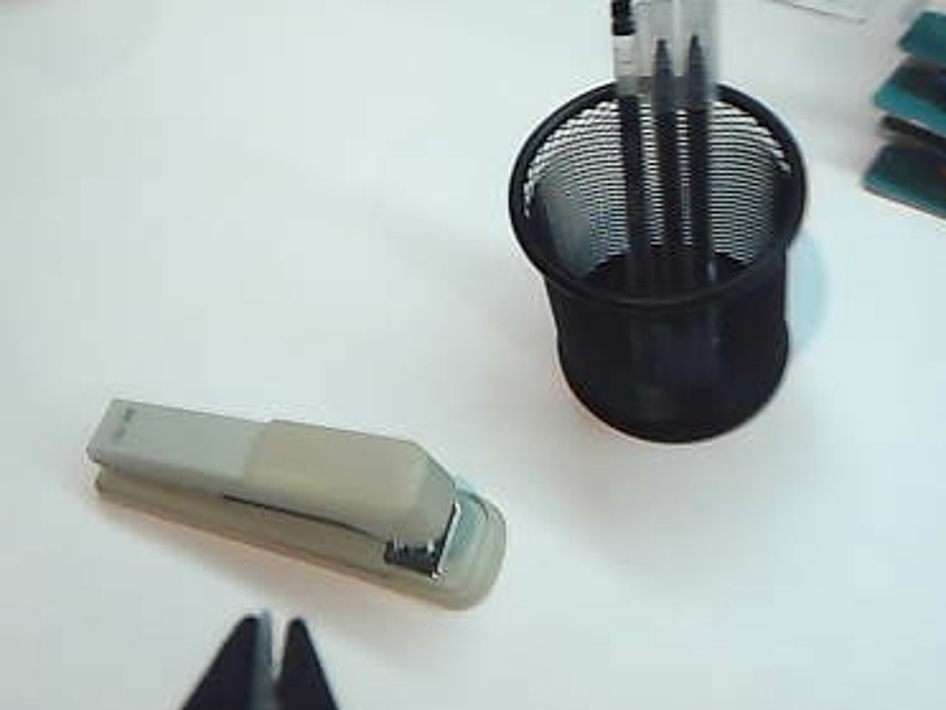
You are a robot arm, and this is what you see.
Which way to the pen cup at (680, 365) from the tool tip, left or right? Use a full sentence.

The pen cup at (680, 365) lies to the gripper's right.

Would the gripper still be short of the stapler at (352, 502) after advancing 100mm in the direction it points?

yes

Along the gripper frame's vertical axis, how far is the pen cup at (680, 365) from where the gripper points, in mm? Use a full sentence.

The TCP, moving up or down in the gripper's frame to center on the pen cup at (680, 365), needs to go 166mm down.

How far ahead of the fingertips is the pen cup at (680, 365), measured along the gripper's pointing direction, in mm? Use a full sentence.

The forward distance from the fingertips along the gripper's axis to the pen cup at (680, 365) is 236mm.

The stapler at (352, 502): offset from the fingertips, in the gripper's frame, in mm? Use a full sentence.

In the end effector's own frame, reaching the stapler at (352, 502) takes a move of 4mm left, 196mm down and 202mm forward.

